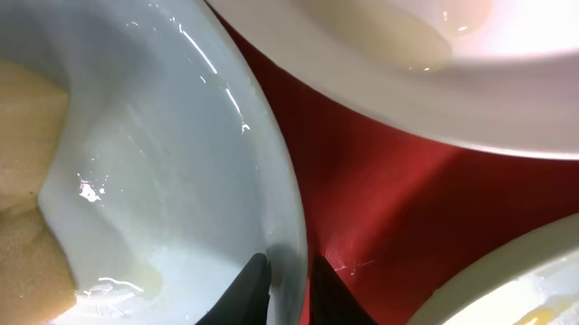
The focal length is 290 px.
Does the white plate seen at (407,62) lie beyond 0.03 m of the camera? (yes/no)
yes

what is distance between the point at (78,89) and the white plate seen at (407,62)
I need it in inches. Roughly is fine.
I get 4 in.

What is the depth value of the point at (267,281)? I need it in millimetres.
It's about 82 mm away.

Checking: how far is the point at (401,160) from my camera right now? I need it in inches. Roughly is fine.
I'd say 3 in.

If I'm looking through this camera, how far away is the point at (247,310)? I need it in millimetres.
Depth: 62 mm.

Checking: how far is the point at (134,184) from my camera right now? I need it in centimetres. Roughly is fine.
Looks like 10 cm.

